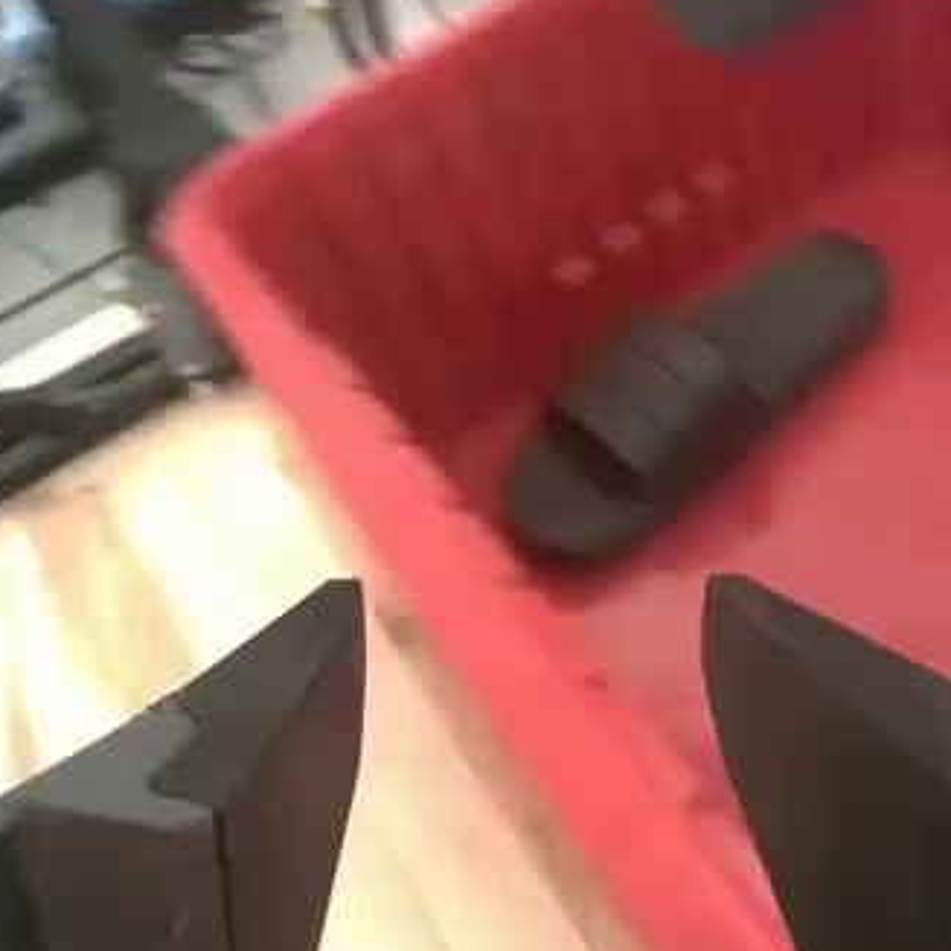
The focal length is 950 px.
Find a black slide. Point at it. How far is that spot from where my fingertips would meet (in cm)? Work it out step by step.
Where the fingertips would meet: pixel (539, 611), depth ~ 10.9 cm
Black slide: pixel (681, 394), depth ~ 44.1 cm
Ahead = object depth - fingertip depth = 44.1 - 10.9 = 33.2 cm
Right of the fingertips ~ 9.8 cm
Down from the fingertips ~ -4.4 cm
Distance = sqrt(ahead**2 + right**2 + down**2) = sqrt(33.2**2 + 9.8**2 + (-4.4)**2) = 34.9 cm
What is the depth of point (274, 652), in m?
0.08
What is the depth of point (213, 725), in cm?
6.9
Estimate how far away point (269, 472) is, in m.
0.57
